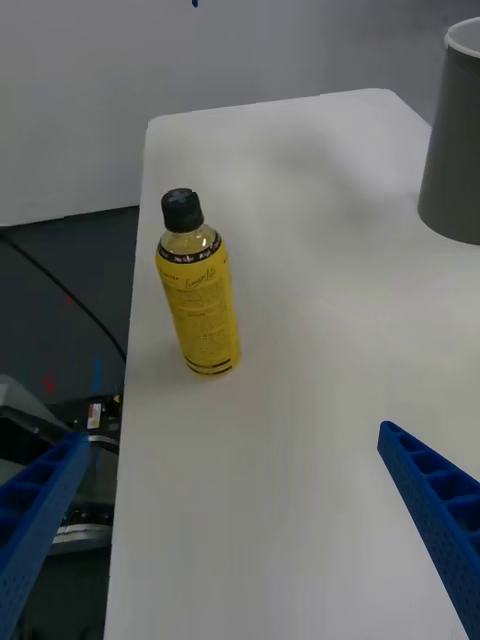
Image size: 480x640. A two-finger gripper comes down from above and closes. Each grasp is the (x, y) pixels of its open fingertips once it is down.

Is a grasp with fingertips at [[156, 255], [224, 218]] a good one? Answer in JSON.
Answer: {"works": true}

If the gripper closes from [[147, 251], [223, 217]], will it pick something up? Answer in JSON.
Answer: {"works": true}

